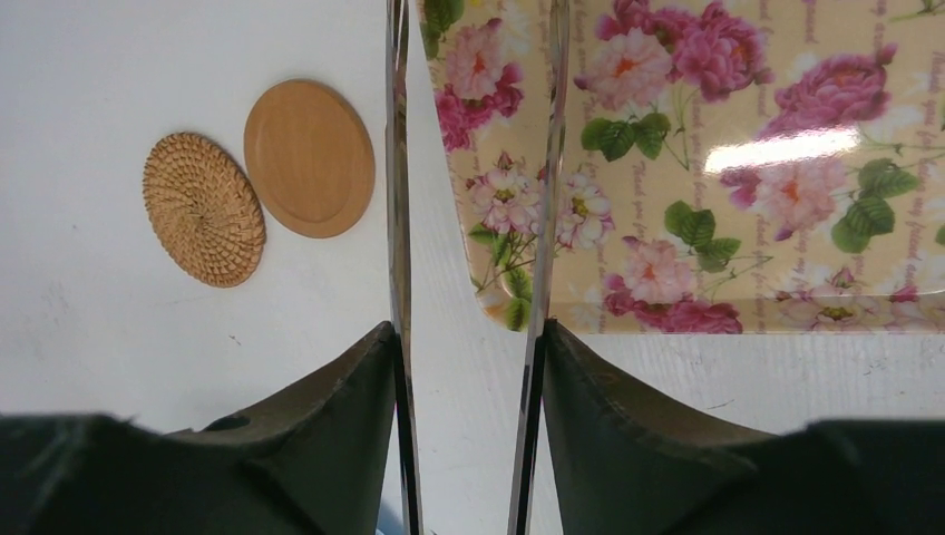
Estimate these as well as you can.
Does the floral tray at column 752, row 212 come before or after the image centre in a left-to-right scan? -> After.
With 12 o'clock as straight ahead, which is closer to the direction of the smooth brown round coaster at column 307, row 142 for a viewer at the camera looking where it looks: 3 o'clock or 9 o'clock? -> 9 o'clock.
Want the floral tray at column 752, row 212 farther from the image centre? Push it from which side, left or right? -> Left.
